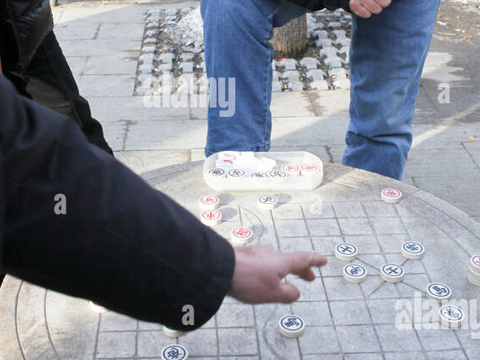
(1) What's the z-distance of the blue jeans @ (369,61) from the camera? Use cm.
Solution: Approximately 206.0cm.
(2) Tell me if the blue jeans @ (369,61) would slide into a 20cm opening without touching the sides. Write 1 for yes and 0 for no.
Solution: 0
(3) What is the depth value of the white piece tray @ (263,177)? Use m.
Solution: Approximately 1.607m.
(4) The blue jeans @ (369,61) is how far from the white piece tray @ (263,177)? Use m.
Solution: Approximately 0.572m.
